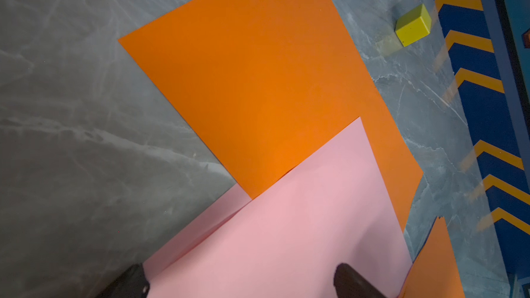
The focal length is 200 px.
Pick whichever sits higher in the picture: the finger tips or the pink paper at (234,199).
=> The pink paper at (234,199)
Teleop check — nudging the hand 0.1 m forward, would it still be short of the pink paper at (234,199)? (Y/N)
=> N
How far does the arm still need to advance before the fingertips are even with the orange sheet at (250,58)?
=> About 10.2 cm
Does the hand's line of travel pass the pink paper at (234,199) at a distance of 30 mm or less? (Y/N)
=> Y
